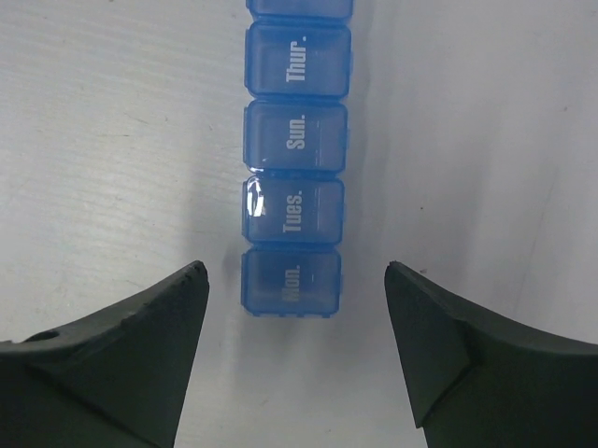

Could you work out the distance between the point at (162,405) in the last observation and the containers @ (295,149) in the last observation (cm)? 9.5 centimetres
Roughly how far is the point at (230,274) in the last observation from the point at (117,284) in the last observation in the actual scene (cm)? 5.2 centimetres
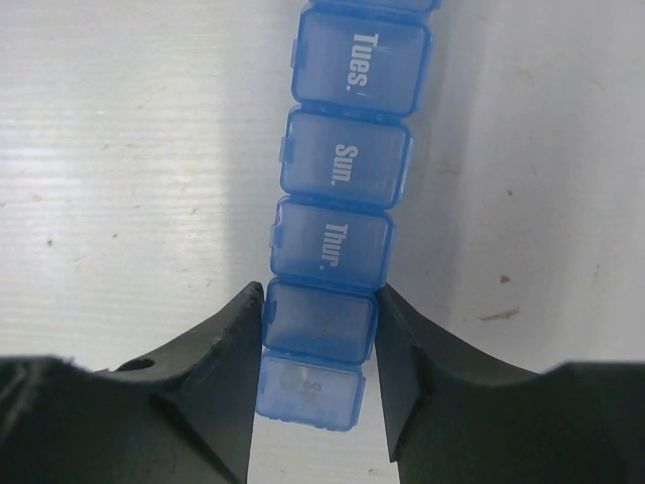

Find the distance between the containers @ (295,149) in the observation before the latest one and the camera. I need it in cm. 13.9 centimetres
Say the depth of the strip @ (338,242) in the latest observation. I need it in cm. 12.9 centimetres
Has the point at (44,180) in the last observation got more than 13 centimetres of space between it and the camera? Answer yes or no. yes
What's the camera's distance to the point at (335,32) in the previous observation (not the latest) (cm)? 13.4 centimetres
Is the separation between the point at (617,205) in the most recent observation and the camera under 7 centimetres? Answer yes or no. no
